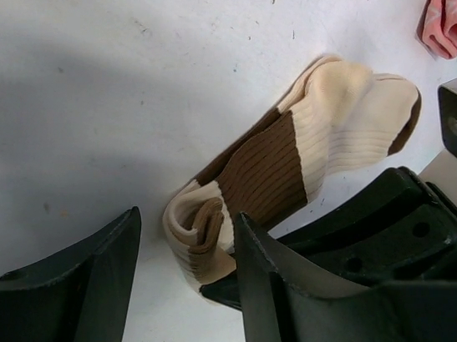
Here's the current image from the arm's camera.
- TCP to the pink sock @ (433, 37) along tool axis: 19.7 centimeters
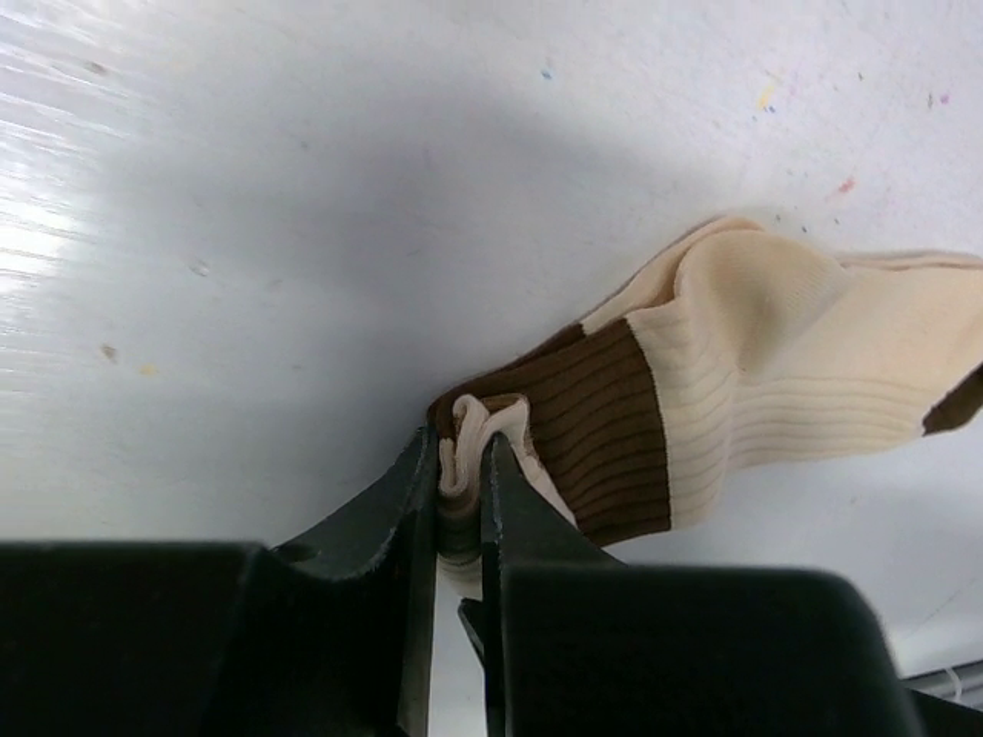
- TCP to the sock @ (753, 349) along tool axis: 3.8 centimeters
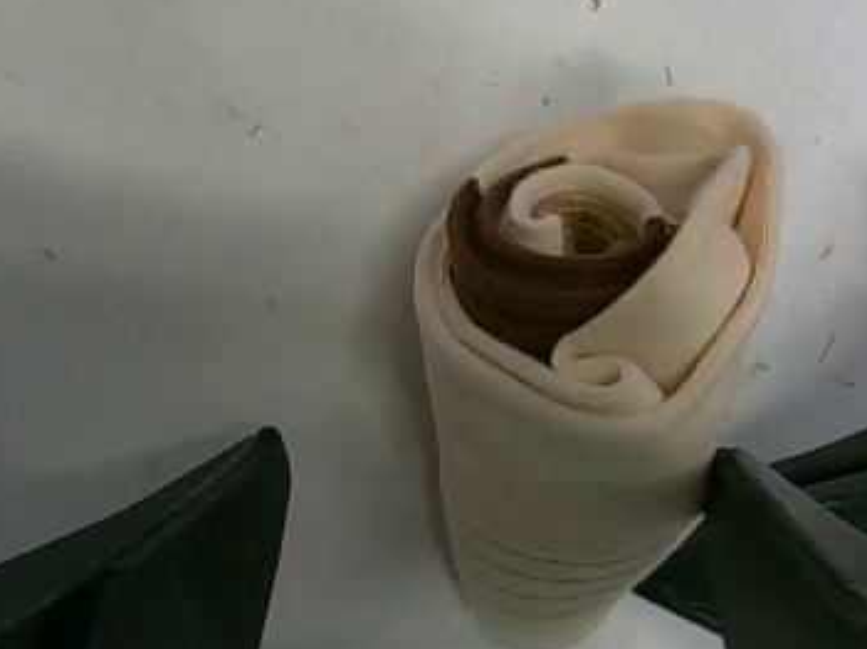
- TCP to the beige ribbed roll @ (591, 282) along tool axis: 1.5 centimeters
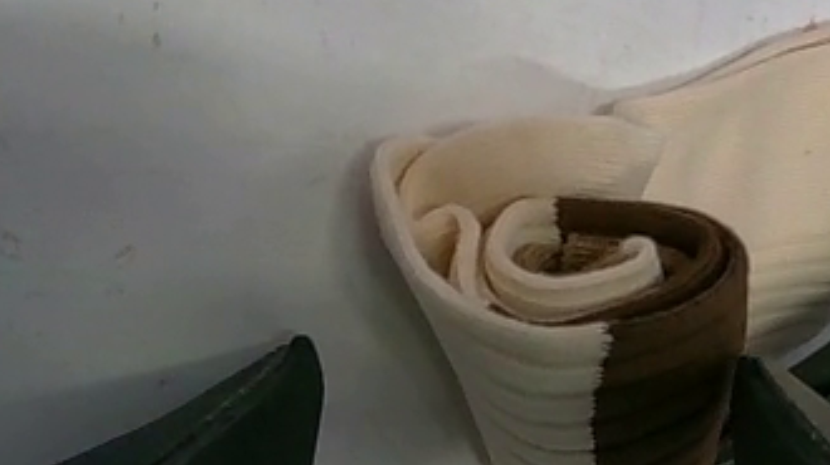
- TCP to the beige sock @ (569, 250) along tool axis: 2.2 centimeters
